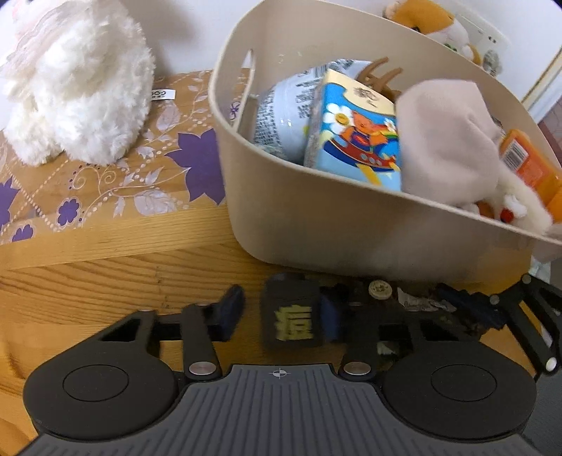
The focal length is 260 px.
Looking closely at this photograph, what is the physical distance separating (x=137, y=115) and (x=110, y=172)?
0.182 feet

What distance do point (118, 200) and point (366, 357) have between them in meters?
0.21

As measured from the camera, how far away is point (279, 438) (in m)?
0.04

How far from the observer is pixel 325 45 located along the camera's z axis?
0.638 feet

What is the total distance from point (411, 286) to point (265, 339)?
4.04 inches

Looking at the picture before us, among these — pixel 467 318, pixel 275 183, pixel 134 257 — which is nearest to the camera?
pixel 275 183

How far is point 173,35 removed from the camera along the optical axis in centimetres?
21.8

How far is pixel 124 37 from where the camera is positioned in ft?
0.48

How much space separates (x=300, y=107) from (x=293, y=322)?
12.4 centimetres

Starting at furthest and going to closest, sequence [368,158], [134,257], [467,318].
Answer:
[134,257] > [467,318] > [368,158]

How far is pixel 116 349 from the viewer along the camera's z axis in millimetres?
61

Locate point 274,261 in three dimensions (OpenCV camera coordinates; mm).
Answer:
(-3, 19, 159)

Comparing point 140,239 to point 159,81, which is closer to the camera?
point 140,239

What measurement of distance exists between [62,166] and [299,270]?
24.8cm

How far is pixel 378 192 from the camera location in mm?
72

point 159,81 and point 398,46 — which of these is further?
point 159,81

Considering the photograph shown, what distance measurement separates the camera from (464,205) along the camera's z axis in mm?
119

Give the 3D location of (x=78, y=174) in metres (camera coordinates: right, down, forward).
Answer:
(-0.188, -0.052, 0.189)

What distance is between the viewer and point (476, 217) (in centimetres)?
7.4

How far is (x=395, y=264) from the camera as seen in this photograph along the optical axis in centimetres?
13.0

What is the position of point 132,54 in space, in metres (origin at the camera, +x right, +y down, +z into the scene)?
(-0.129, -0.154, 0.165)

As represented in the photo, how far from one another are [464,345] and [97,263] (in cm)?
21.9

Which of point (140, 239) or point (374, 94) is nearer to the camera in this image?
point (374, 94)
